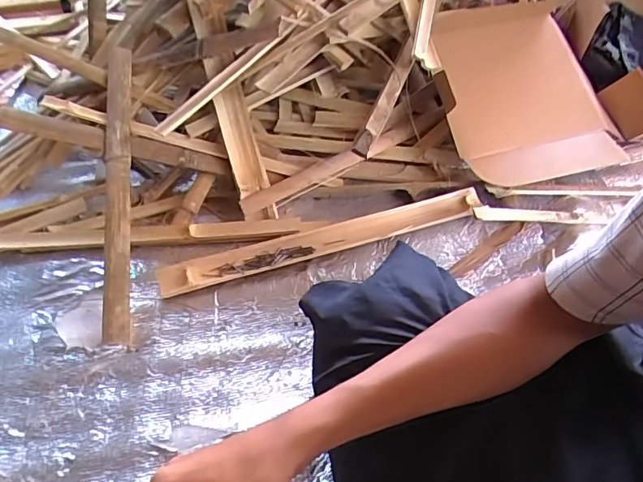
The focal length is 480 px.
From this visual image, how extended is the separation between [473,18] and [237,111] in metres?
0.45

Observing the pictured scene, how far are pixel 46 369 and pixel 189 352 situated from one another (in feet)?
0.62

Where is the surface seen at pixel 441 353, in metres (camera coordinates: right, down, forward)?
(0.101, 0.095, 0.406)

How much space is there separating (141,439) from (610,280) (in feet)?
1.73

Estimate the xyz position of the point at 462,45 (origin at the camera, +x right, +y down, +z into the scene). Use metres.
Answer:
(0.244, -0.338, 0.834)

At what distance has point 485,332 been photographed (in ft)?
1.36

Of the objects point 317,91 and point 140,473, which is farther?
point 317,91

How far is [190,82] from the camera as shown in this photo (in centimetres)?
98.2

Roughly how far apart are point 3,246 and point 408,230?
2.158ft

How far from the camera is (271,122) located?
0.99 metres

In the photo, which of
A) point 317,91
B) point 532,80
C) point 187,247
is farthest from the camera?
point 317,91

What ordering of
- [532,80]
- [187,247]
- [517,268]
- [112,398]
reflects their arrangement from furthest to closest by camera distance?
[532,80], [187,247], [517,268], [112,398]

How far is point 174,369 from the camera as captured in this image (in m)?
0.64

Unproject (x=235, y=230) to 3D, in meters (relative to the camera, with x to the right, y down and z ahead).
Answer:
(-0.140, -0.018, 0.779)

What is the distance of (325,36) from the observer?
2.635ft

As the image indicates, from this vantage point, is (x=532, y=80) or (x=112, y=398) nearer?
(x=112, y=398)

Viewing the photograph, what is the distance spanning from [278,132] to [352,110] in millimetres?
148

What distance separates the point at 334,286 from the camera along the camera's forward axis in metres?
0.57

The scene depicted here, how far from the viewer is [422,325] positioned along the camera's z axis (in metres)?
0.48

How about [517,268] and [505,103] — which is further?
[505,103]

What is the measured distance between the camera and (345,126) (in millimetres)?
914

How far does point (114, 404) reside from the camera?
2.022 feet

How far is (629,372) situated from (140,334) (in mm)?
587
